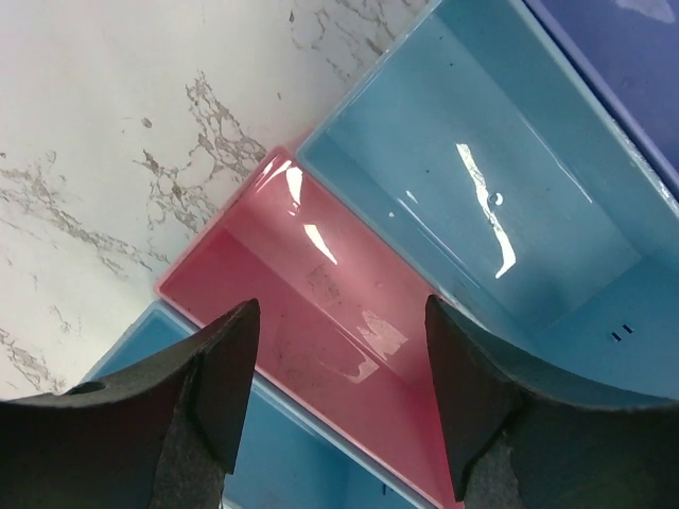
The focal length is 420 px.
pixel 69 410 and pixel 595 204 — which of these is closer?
pixel 69 410

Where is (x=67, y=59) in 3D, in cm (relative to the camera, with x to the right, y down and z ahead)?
(-12.9, -9.1, 19.0)

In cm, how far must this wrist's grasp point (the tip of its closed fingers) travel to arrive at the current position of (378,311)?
8.3

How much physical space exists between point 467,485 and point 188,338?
0.077 m

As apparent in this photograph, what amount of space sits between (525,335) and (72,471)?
0.721ft

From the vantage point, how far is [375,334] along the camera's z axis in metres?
0.236

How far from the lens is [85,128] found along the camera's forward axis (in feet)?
0.663

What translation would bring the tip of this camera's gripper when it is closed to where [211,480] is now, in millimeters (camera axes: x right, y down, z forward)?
(-30, 35, -52)

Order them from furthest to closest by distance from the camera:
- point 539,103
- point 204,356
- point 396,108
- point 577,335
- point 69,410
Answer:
1. point 577,335
2. point 396,108
3. point 539,103
4. point 204,356
5. point 69,410

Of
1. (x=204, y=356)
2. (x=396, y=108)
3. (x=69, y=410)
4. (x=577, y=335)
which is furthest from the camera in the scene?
(x=577, y=335)

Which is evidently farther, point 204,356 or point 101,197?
point 101,197

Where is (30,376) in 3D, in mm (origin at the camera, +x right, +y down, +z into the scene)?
(-202, 78, 264)

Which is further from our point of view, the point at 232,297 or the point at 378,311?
the point at 378,311

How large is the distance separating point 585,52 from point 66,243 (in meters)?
0.272

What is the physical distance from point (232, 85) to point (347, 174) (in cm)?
6.7

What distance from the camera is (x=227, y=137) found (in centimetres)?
20.0

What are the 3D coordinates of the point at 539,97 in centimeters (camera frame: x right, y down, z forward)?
(7.5, -6.2, 16.1)

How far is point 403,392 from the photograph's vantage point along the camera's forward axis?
0.766 feet

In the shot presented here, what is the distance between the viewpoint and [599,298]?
0.704 feet

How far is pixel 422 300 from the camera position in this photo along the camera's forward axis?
0.737 ft

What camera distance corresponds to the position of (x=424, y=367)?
24.1 centimetres

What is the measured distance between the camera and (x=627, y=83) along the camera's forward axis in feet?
0.584

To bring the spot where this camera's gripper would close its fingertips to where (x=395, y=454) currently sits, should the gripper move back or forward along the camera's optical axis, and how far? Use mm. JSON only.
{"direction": "forward", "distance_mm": 36}

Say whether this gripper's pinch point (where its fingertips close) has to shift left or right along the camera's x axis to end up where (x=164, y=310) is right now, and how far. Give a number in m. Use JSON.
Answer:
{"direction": "left", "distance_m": 0.065}

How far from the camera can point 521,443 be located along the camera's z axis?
0.069 metres

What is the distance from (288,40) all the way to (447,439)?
0.559 ft

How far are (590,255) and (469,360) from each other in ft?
0.496
